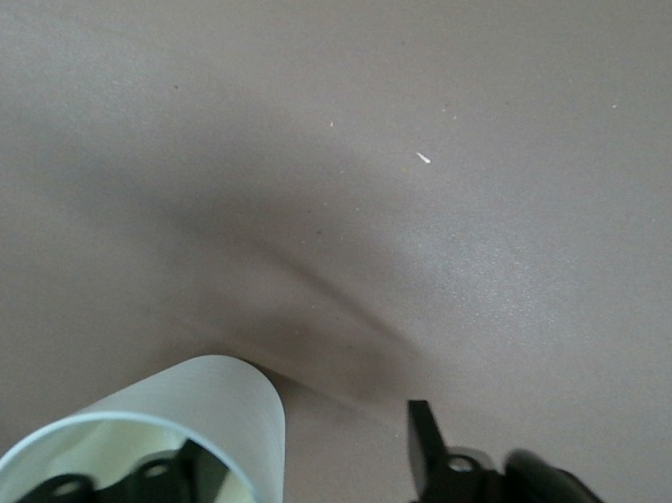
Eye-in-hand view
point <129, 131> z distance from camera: 0.18 m
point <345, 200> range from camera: 0.18 m
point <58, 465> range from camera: 0.14 m
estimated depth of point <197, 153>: 0.18 m
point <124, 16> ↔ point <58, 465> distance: 0.17 m
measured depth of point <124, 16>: 0.18 m
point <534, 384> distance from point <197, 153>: 0.17 m
